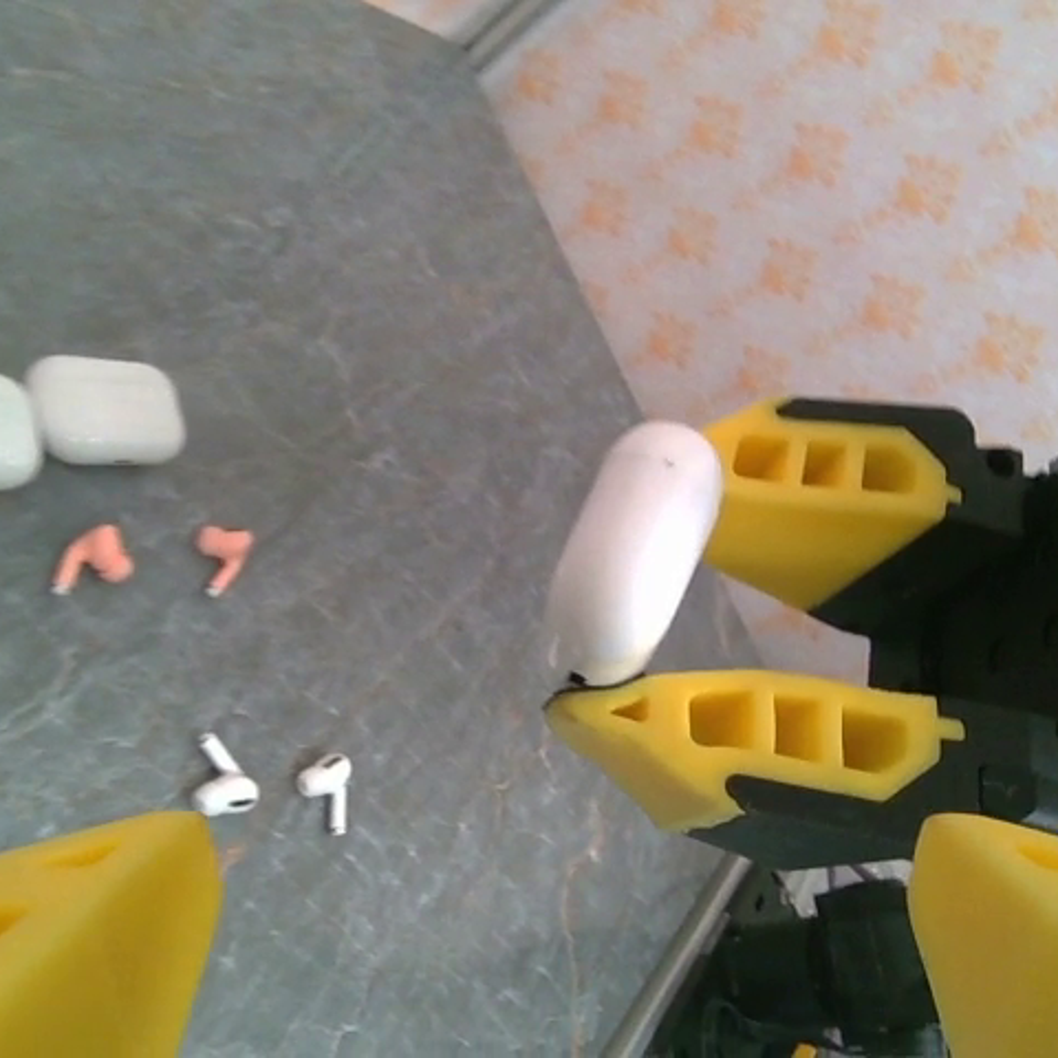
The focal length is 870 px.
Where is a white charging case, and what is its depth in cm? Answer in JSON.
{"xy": [104, 408], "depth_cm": 34.0}
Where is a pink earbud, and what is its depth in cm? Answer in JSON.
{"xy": [100, 549], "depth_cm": 32.6}
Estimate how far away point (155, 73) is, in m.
0.47
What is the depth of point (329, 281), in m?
0.51
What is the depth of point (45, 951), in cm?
6.3
